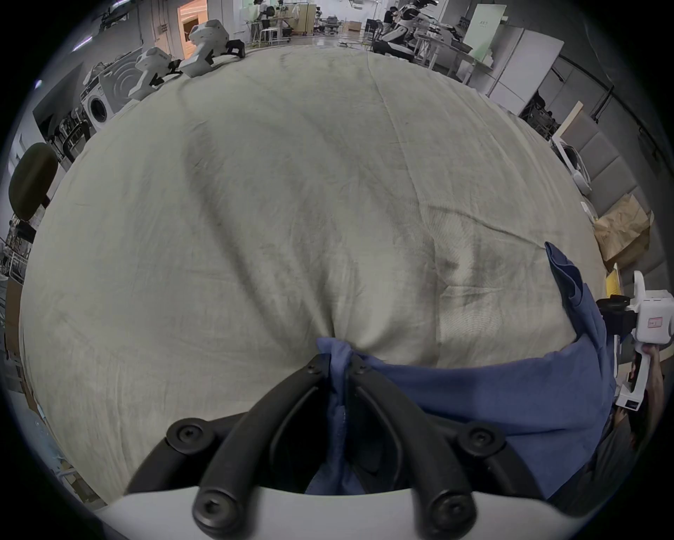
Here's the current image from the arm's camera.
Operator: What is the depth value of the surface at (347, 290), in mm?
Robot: approx. 96 mm
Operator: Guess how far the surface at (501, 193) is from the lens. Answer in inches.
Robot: approx. 5.9 in
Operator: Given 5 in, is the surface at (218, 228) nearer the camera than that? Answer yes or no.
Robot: yes
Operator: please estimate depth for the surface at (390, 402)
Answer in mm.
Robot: approx. 63 mm
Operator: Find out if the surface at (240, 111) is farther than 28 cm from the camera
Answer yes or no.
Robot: no
